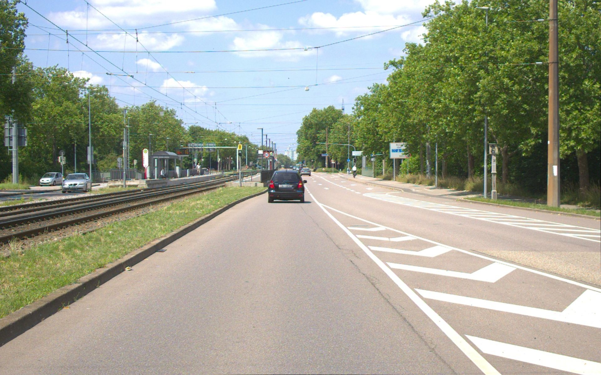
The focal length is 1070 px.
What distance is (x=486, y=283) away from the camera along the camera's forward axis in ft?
49.2

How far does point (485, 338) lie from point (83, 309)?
4454 millimetres

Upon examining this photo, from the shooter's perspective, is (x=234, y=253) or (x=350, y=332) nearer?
(x=350, y=332)

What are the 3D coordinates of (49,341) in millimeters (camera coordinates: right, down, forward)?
(-2193, 1385, 9458)

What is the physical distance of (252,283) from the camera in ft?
48.2

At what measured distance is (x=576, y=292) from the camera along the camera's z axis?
14.1m

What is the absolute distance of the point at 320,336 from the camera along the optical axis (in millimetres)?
10053

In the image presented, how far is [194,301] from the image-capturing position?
12701 millimetres

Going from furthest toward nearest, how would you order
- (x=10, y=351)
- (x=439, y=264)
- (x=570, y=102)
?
(x=570, y=102) > (x=439, y=264) > (x=10, y=351)

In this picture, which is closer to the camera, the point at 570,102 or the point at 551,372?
the point at 551,372

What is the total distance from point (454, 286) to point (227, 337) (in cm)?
548

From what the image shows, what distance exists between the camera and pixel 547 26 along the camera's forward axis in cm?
5280

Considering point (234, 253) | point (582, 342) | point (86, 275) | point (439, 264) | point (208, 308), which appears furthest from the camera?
point (234, 253)

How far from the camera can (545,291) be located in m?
14.1

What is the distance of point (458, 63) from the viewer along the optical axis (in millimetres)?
67601

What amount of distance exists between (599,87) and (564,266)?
3351cm

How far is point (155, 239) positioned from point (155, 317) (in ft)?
30.0

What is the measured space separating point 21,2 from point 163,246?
64401 millimetres

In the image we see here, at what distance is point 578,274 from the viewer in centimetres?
1667

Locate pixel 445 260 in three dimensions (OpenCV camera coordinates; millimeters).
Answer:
(2582, 1335, 18792)

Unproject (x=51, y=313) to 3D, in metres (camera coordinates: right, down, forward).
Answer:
(-2.48, 1.30, 10.76)

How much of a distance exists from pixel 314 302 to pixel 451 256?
24.9 ft

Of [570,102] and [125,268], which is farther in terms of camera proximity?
[570,102]
